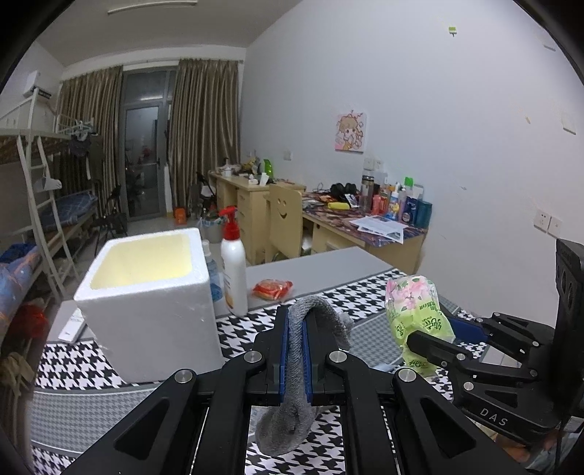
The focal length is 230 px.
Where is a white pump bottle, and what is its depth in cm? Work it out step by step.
Position in the image: (234, 270)
Edge pixels: (222, 262), (245, 260)
Apparent size = √((245 - 222)² + (262 - 260)²) = 23 px
Real size ≈ 3.9 cm
Distance from the camera = focal length · real size / apparent size = 230 · 3.9 / 23 = 39.0 cm
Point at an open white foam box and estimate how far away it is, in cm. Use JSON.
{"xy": [153, 303], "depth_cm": 20.2}
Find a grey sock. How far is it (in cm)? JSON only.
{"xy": [292, 409], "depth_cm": 9.6}
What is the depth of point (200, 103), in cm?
282.4
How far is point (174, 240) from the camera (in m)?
0.338
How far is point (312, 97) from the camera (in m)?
1.705
